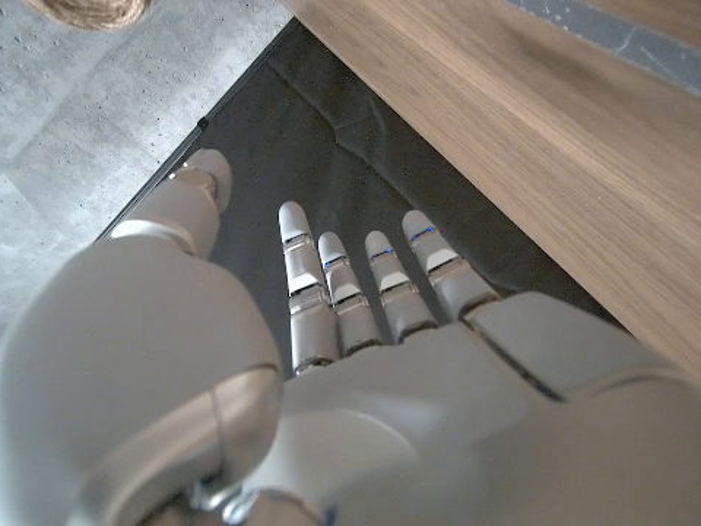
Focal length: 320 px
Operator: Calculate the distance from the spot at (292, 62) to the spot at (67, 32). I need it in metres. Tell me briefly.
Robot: 0.470 m or so.
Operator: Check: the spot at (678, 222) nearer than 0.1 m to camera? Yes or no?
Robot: No
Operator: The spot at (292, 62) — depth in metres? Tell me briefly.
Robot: Estimated at 0.772 m.
